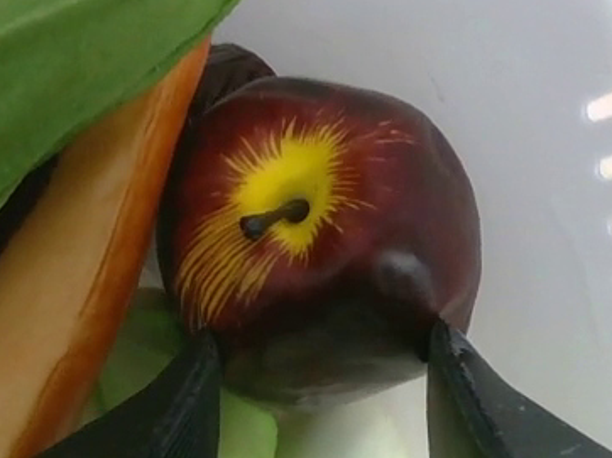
Q: What width must the gripper clear to close on the apple at (316, 230)?
A: 6.4 centimetres.
Q: the depth at the apple at (316, 230)?
A: 13.2 centimetres.
